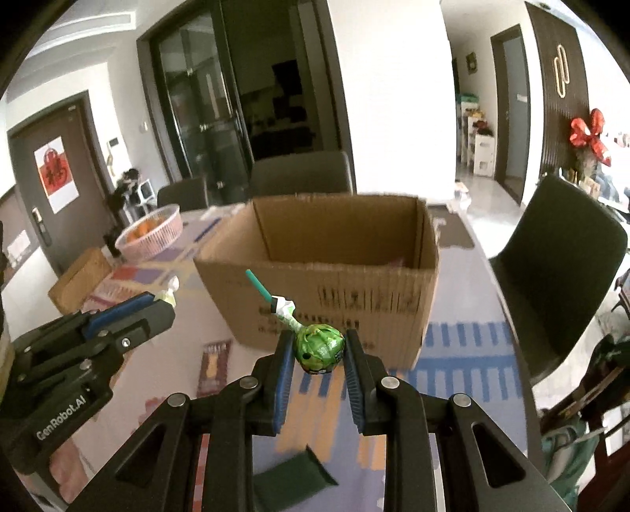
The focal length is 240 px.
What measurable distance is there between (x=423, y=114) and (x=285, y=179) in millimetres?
878

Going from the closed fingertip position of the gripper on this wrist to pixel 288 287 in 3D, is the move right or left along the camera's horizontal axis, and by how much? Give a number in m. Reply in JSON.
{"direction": "left", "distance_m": 0.027}

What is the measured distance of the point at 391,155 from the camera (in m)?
1.217

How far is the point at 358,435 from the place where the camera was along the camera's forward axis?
0.677ft

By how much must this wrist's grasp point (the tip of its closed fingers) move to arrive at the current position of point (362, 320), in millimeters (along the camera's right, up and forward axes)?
(37, -6, 77)

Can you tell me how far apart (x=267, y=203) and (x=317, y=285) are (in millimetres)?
184

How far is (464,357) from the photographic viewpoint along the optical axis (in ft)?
0.814

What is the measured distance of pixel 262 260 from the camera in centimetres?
36.7

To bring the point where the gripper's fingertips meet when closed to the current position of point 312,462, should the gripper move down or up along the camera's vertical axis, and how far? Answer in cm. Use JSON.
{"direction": "down", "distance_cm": 14.8}

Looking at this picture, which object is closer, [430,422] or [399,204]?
[430,422]

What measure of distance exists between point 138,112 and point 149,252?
1842mm

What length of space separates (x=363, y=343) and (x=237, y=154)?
5.816ft

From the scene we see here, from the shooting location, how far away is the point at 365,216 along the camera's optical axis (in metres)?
0.298

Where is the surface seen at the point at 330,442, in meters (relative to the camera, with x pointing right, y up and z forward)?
(0.013, -0.177, 0.205)

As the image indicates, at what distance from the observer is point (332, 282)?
7.37 inches

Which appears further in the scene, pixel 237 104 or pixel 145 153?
pixel 145 153

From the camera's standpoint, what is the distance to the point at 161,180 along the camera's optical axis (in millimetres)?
1748

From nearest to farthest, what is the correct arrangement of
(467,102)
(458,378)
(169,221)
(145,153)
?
(458,378)
(169,221)
(145,153)
(467,102)

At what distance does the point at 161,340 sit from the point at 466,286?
516 millimetres

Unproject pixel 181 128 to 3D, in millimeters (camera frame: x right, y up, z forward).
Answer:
(-1133, 1175, 1518)

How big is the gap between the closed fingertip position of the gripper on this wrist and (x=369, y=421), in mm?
69

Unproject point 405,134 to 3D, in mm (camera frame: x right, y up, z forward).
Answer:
(476, 751, 1118)

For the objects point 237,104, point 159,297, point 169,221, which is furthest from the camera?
point 237,104

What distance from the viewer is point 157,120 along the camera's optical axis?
54.74 inches

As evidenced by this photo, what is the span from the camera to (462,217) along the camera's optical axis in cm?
50.2

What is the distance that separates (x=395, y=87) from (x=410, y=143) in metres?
0.336
